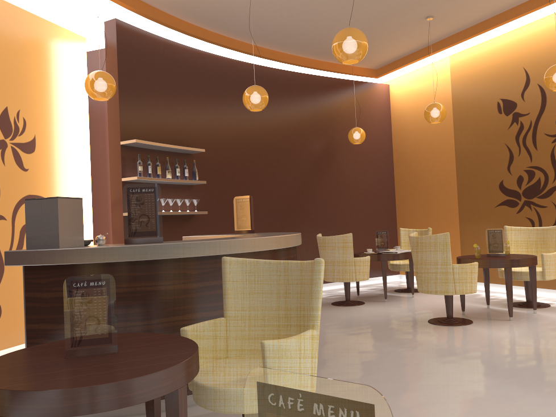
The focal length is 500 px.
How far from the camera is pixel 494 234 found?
6.05m

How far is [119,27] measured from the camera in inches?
244

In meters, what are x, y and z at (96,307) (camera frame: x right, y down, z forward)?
(-0.77, 0.42, 2.13)

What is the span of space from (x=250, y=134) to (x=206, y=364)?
573 centimetres

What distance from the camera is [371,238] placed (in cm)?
945

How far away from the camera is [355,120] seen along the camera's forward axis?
30.8ft

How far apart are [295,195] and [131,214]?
5298 mm

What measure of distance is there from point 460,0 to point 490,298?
4.07 metres

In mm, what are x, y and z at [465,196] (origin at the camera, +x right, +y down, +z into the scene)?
(3077, -200, 8289)

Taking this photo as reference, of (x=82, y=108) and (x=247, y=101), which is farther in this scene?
(x=82, y=108)

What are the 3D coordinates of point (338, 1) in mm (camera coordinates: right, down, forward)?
(775, -2654, 6465)

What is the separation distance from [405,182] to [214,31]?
451 centimetres

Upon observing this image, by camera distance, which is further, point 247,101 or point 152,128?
point 152,128

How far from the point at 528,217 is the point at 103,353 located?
268 inches

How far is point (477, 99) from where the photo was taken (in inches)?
316

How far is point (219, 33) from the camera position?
289 inches

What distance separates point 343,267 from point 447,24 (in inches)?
153

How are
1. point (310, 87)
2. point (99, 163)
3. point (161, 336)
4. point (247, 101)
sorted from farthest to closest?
point (310, 87) > point (99, 163) > point (247, 101) > point (161, 336)

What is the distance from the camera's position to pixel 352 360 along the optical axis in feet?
14.1

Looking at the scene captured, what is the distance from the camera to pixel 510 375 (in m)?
3.71

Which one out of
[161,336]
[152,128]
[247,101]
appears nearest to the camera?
[161,336]

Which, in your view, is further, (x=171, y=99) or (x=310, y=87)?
(x=310, y=87)

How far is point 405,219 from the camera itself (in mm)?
9550
